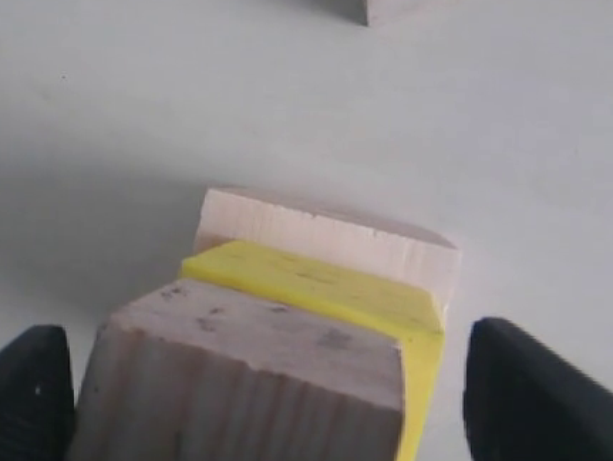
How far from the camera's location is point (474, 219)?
0.944ft

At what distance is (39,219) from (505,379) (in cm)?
25.2

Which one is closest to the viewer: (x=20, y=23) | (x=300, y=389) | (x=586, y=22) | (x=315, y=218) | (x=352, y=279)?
(x=300, y=389)

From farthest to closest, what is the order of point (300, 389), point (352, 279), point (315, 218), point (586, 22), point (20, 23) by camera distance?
1. point (20, 23)
2. point (586, 22)
3. point (315, 218)
4. point (352, 279)
5. point (300, 389)

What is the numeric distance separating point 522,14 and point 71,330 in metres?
0.23

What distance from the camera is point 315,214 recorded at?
21.9cm

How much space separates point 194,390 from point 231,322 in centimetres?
2.0

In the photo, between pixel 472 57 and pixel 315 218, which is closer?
pixel 315 218

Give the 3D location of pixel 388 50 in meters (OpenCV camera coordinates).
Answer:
(0.034, -0.074, 0.286)

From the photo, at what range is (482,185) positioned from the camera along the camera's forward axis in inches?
11.28

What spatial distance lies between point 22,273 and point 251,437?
0.785 feet

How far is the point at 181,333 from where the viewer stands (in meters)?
0.11

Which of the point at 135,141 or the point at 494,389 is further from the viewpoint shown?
the point at 135,141

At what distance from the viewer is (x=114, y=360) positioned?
10.5 centimetres

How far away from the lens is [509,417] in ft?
0.35

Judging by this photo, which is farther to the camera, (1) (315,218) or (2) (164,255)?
(2) (164,255)

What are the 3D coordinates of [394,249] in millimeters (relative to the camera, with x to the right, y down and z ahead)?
(26, 6, 212)

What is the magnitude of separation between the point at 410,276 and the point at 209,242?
0.06m

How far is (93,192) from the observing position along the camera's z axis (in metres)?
0.30

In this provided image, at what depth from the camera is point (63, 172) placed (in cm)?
30.5

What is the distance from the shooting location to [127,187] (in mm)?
302

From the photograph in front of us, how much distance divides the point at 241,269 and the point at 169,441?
0.225 feet

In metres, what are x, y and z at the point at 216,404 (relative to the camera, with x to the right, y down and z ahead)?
(-0.013, 0.025, 0.104)
